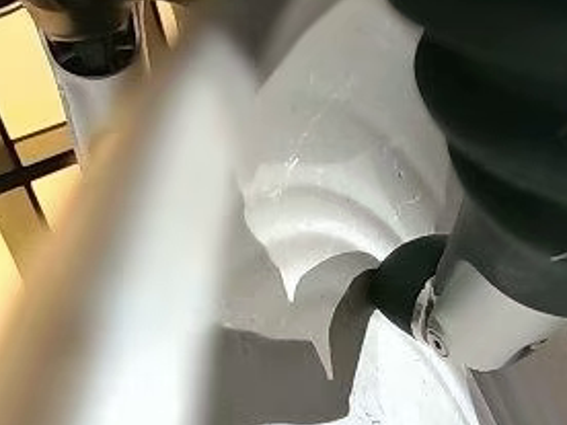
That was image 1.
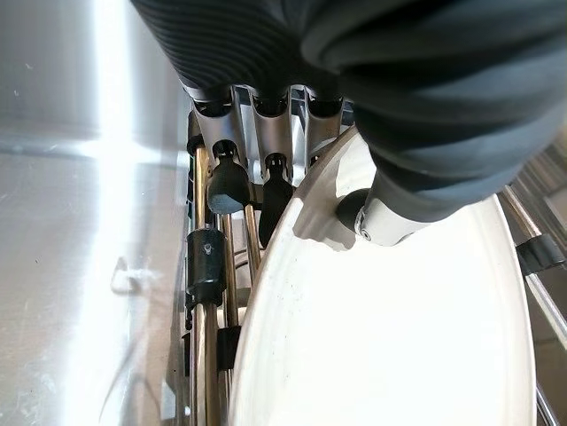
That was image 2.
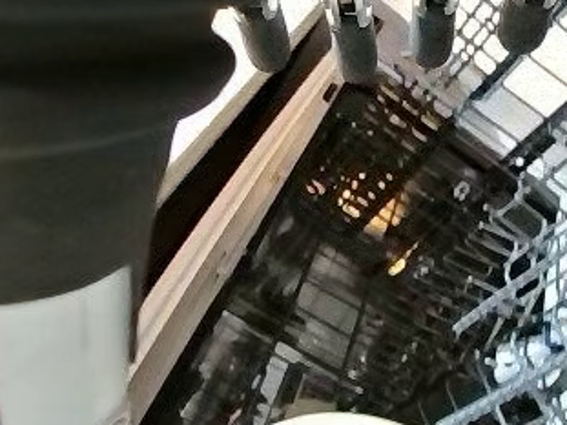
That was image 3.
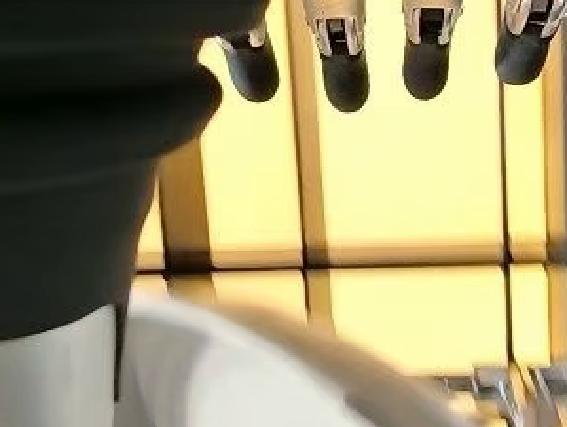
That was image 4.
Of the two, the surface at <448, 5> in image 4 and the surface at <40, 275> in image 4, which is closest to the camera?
The surface at <40, 275> in image 4 is closer to the camera.
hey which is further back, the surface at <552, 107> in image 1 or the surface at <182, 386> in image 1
The surface at <182, 386> in image 1.
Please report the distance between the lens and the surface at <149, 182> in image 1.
4.2 inches from the camera.
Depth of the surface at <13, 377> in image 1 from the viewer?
That's 3.6 inches.
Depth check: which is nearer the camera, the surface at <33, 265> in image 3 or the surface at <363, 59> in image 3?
I'd say the surface at <33, 265> in image 3.
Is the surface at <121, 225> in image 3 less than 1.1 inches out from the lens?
no
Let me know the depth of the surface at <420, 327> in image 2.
Its depth is about 6.5 inches.
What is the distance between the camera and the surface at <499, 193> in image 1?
2.9 inches or so.
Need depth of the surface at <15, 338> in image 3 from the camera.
The surface at <15, 338> in image 3 sits about 2.7 inches away.
